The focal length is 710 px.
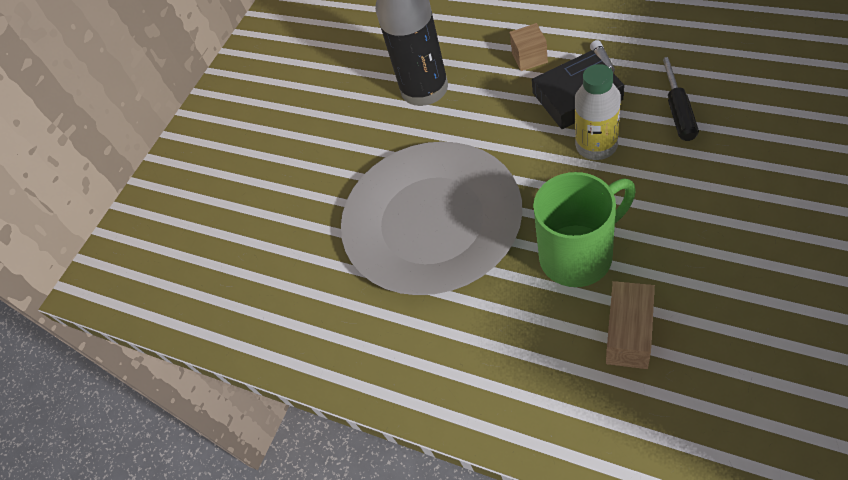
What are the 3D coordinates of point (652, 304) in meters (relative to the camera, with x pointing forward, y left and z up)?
(0.656, -0.211, -0.060)

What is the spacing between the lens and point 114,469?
147.6 cm

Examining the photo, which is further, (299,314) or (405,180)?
(405,180)

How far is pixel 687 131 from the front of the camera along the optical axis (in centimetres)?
77.9

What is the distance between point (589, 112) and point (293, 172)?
0.367 meters

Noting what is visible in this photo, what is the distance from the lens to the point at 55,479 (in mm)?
1489

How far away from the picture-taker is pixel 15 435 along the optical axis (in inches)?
61.56

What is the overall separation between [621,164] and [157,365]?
730 mm

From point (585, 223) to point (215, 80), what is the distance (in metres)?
0.569

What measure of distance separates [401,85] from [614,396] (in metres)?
0.456

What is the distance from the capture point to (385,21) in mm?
795

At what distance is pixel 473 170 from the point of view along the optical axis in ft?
2.681

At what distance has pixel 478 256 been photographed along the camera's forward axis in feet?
2.474

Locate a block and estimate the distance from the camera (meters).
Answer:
(630,325), 0.649 meters

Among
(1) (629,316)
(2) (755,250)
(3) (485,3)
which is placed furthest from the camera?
(3) (485,3)

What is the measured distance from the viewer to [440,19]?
981 millimetres

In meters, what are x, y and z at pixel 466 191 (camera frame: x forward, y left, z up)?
(0.811, -0.049, 0.055)

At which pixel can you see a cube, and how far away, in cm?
(529,47), 87.1 cm

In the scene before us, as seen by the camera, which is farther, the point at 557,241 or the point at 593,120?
the point at 593,120
